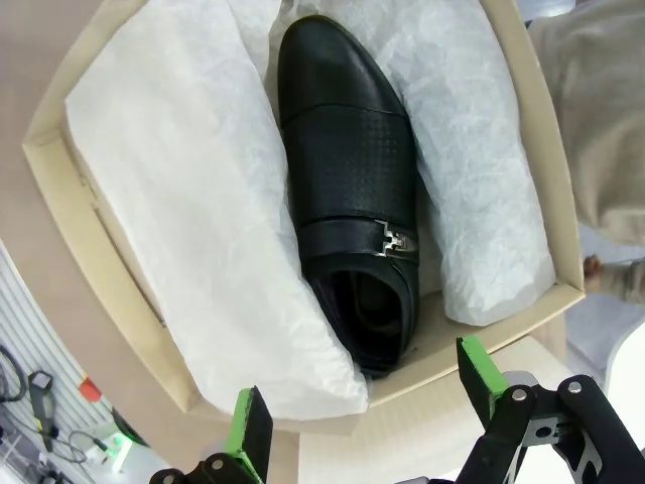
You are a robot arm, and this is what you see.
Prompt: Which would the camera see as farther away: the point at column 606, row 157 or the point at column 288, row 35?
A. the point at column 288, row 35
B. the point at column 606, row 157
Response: B.

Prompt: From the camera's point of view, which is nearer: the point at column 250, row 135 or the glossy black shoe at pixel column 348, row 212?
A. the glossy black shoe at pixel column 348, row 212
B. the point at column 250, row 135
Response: B.

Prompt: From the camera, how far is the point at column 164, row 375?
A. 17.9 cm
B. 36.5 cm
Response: B.

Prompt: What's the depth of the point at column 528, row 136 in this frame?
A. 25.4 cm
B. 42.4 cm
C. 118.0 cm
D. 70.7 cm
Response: A.

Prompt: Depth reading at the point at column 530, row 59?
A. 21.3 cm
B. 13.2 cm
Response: A.

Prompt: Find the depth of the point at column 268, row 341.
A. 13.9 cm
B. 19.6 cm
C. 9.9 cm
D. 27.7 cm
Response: D.

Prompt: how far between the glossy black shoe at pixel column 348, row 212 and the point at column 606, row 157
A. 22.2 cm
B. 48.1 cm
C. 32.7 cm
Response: C.

